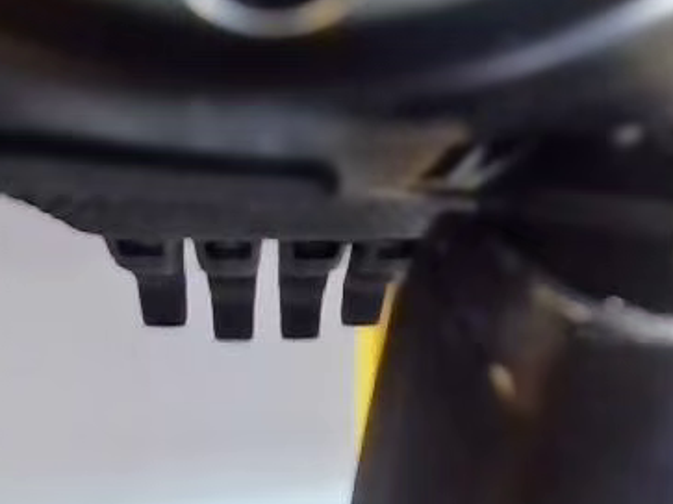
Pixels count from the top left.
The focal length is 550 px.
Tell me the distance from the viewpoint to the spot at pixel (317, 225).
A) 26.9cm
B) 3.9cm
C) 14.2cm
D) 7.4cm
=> D
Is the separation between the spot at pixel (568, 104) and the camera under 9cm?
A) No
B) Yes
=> B
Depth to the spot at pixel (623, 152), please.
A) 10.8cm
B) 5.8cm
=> B
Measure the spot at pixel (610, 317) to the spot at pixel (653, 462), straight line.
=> 1.3cm
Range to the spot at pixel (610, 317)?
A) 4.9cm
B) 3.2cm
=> A
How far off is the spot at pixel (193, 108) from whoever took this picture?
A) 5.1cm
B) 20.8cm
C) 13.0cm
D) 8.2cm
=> A
